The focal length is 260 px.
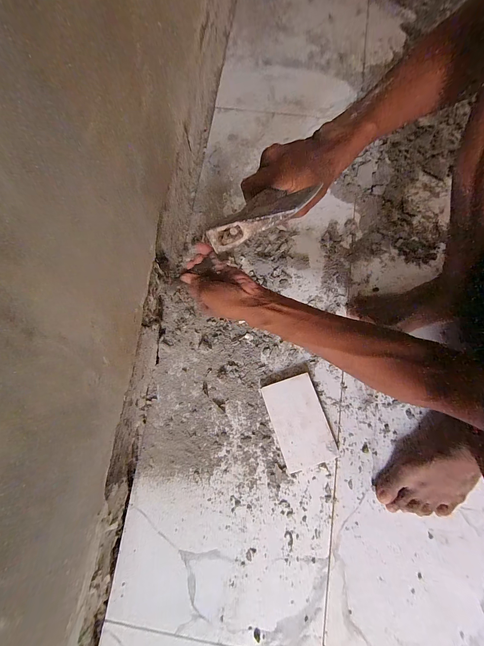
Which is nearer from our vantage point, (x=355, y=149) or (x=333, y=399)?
(x=355, y=149)

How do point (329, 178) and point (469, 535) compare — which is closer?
point (329, 178)

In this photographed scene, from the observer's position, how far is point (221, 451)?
0.44 m

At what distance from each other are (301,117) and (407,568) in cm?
85.7

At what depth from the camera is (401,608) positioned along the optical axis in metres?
0.38

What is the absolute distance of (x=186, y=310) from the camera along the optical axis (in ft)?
1.63

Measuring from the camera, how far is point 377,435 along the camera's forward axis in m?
0.44

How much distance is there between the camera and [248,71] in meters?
0.62

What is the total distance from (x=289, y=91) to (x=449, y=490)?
830 millimetres

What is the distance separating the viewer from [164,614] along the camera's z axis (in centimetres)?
38.4

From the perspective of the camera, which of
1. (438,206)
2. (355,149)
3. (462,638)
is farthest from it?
(438,206)

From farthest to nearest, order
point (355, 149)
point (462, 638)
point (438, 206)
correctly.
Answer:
point (438, 206) > point (462, 638) > point (355, 149)

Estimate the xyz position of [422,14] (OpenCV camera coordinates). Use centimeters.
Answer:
(43.1, -73.4, 64.0)

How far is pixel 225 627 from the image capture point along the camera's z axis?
0.38m

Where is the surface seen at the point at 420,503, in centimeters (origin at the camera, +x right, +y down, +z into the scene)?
(27.9, 28.4, 40.3)

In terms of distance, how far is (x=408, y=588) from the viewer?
1.275 ft

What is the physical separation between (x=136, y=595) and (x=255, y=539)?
196mm

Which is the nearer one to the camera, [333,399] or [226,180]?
[333,399]

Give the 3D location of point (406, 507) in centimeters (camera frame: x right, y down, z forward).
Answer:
(26.0, 29.3, 40.6)

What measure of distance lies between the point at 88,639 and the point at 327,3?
4.320 feet

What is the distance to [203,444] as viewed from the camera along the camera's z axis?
1.447ft

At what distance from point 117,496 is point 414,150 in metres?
0.83

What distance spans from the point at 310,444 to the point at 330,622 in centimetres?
24.7
